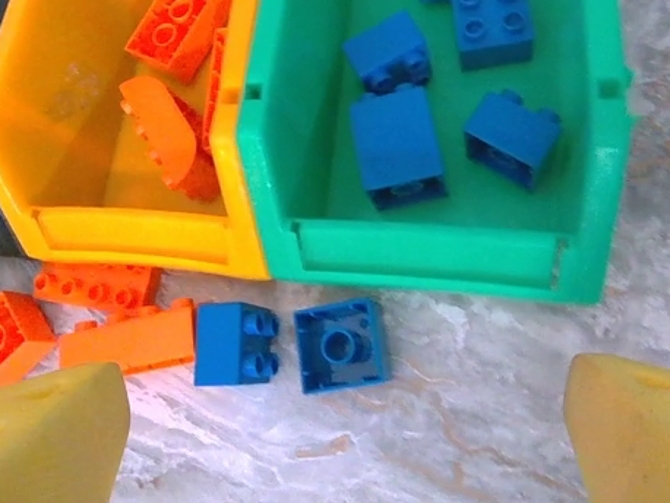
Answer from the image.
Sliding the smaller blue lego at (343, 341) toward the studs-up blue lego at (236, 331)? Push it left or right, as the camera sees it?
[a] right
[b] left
b
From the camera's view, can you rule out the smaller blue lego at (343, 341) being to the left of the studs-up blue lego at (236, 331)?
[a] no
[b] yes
b
